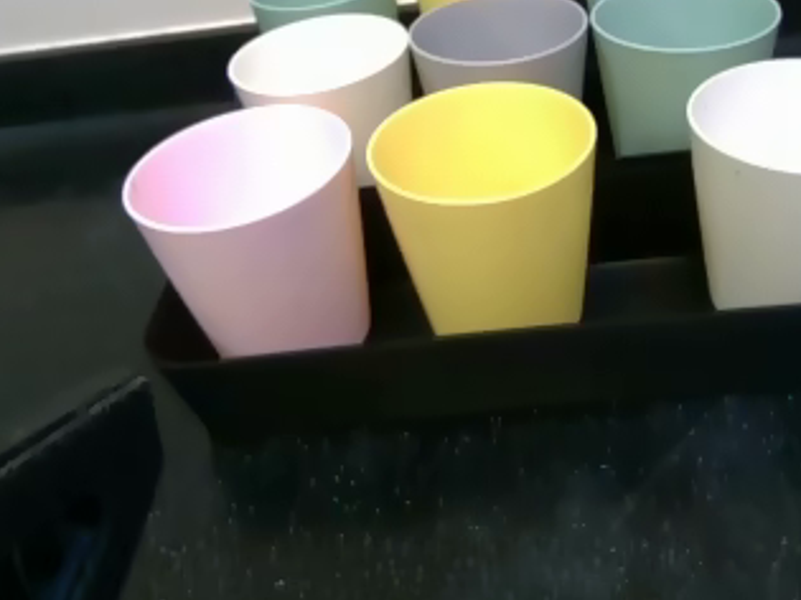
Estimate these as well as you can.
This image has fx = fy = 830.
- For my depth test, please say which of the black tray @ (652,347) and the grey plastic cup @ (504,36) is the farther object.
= grey plastic cup
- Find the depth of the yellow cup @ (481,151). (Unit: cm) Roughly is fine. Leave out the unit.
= 31
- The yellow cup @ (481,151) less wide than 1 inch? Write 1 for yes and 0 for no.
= 0
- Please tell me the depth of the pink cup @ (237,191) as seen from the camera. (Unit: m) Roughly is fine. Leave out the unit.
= 0.30
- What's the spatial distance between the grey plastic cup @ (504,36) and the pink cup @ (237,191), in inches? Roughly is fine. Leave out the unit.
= 6
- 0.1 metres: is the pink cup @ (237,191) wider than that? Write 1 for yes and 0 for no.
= 0
